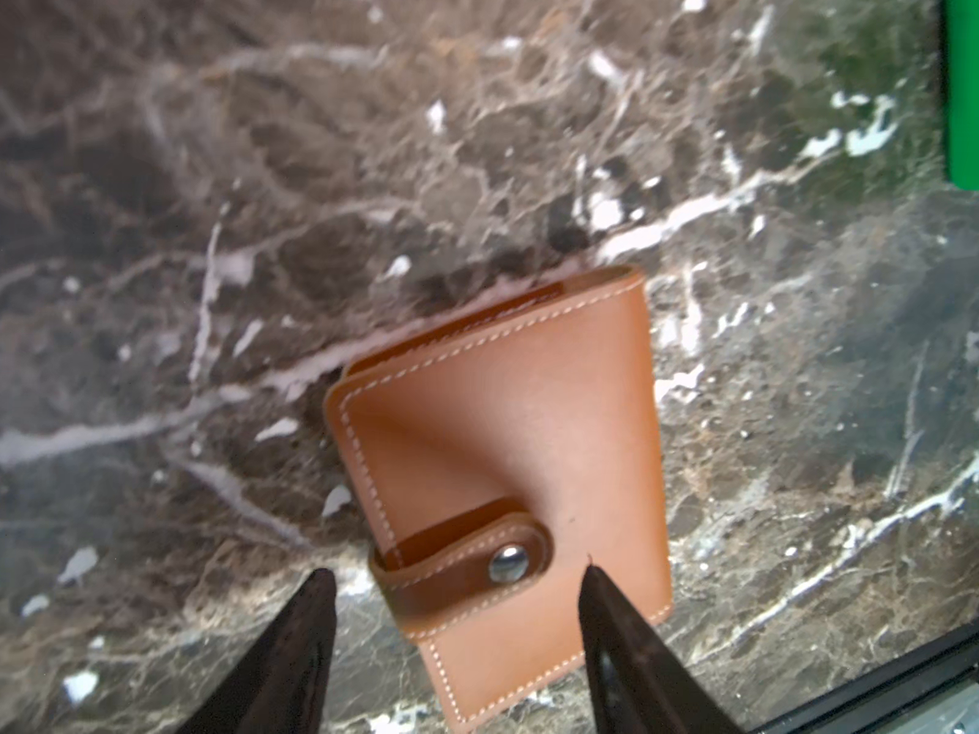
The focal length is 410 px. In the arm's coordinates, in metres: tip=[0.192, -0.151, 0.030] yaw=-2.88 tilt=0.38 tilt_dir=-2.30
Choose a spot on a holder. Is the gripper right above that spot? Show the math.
Holder: pixel (513, 432)
Where the gripper would land: (449, 592)
Error right in the image ~ 0.017 m
Error up in the image ~ 0.033 m
Image right, in the arm's axes = (cos(yaw), sin(yaw)) = (cos(-2.88), sin(-2.88)) = (-0.966, -0.259)
Image up, in the arm's axes = (-sin(yaw), cos(yaw)) = (0.259, -0.966)
Move = error right * image right + error up * image up = 0.017 * (-0.966, -0.259) + 0.033 * (0.259, -0.966) = (-0.008, -0.036) m
Target = tip + move = (0.192, -0.151) + (-0.008, -0.036) = (0.184, -0.187) m
Length of the move = sqrt((-0.008)**2 + (-0.036)**2) = 0.037 m
Lined up (within 0.02 m)? 0.037 >= 0.02, so no
